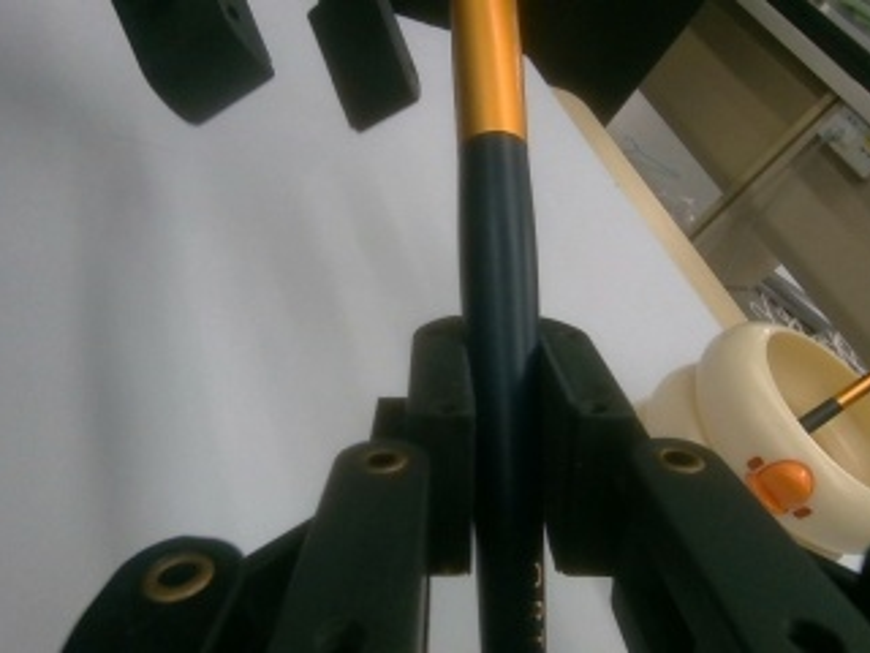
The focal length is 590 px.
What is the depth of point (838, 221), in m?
1.413
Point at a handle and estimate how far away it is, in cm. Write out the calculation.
Position in the image: (496, 273)
Edges: (465, 327), (535, 325)
Size in pixels = sqrt((535 - 465)^2 + (327 - 325)^2) = 70 px
True size ≈ 1.1 cm
Depth = focal length * true size / size in pixels = 590 * 1.1 / 70 = 9.3 cm
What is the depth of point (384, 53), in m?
0.171
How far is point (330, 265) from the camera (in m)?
0.300
